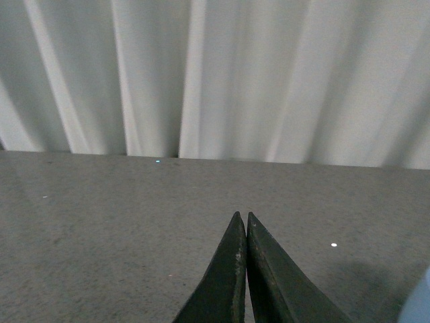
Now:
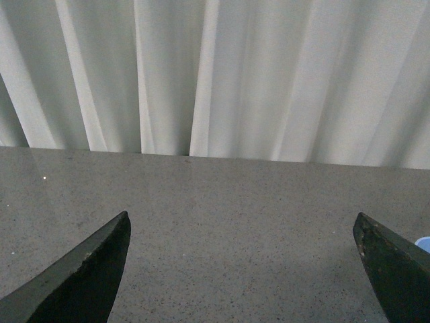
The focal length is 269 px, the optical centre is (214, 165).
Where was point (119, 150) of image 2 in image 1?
[103, 152]
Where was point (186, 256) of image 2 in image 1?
[173, 277]
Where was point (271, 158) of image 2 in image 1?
[267, 159]
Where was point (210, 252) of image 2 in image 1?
[200, 271]
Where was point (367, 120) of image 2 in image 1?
[369, 119]
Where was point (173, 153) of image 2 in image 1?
[162, 155]
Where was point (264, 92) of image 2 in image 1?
[258, 89]
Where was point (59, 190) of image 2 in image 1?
[36, 199]
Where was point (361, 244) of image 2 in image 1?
on the gripper
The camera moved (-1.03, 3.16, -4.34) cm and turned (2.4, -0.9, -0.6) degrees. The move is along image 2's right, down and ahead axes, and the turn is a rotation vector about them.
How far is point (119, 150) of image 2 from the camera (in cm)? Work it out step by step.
Same point in image 1: (103, 152)
Lens distortion: small
Corrected for the turn = (103, 152) rotated by (-2.4, 0.9, 0.6) degrees = (108, 162)
Parallax in y = 162 − 150 = 12 px
Pixels from centre = 162 − 165 = -3 px
Depth = (focal length × move down − pixels from centre × move ahead) ÷ parallax = (269 × 3.16 − (-3) × (-4.34)) ÷ 12 = (850.04 − 13.02) ÷ 12 = 837.02 ÷ 12 = 69.8 cm
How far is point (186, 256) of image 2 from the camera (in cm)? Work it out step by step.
Same point in image 1: (173, 277)
Lens distortion: small
Corrected for the turn = (173, 277) rotated by (-2.4, 0.9, 0.6) degrees = (175, 290)
Parallax in y = 290 − 256 = 34 px
Pixels from centre = 290 − 165 = 125 px
Depth = (focal length × move down − pixels from centre × move ahead) ÷ parallax = (269 × 3.16 − 125 × (-4.34)) ÷ 34 = (850.04 − (-542.5)) ÷ 34 = 1392.54 ÷ 34 = 41.0 cm
